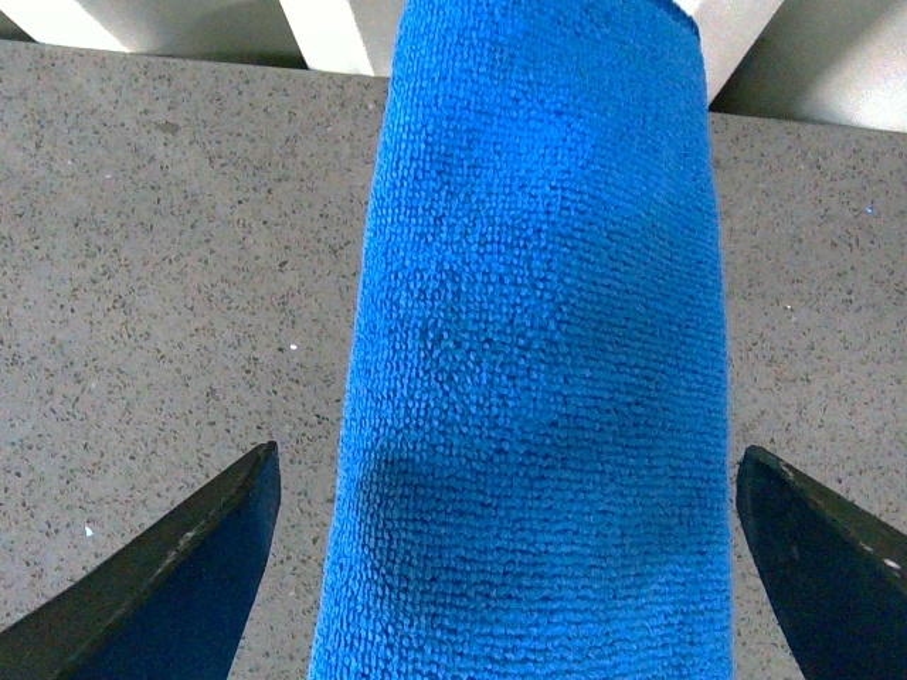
Which horizontal and vertical shift centers the end effector on the blue towel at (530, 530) in centimeters? Answer in JSON. Use signs: + is right and up.
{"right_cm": 0.5, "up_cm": -0.8}

